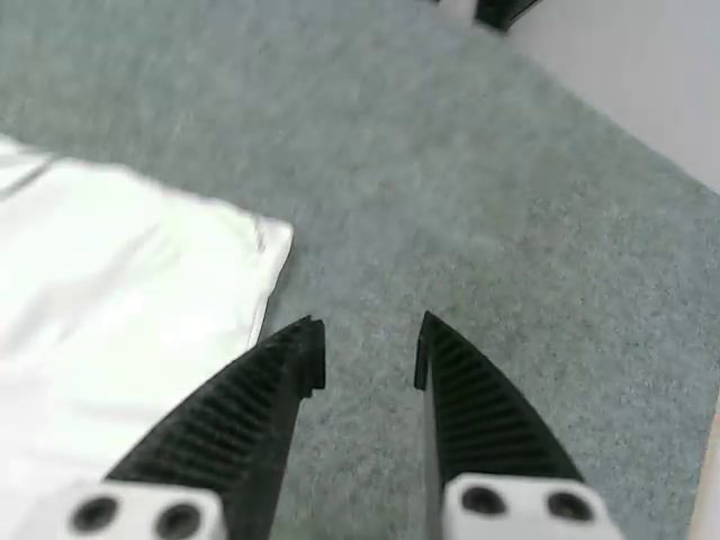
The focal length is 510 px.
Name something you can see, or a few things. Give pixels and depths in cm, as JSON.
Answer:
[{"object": "white shirt", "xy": [125, 282], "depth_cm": 27.3}]

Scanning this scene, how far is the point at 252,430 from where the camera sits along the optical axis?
0.301 feet

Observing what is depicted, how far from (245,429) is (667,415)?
42.4 cm

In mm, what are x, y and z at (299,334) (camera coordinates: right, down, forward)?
(-13, 17, 123)

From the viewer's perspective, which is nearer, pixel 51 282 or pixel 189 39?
pixel 51 282

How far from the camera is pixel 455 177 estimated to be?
35.3 centimetres

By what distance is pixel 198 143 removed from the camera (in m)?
0.292

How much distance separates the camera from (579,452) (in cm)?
37.3

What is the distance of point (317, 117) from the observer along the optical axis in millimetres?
321

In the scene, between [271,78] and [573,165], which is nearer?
[271,78]

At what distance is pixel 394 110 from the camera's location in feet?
1.119

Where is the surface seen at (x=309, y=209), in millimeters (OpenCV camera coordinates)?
(-27, -33, 314)

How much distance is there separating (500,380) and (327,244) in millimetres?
220

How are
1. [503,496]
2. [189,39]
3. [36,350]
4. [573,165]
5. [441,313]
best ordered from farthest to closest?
[573,165], [441,313], [189,39], [36,350], [503,496]

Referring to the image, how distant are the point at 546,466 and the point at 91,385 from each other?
0.811ft

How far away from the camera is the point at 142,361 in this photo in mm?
274

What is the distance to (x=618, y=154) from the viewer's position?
407 mm

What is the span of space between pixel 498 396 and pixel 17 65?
0.949ft
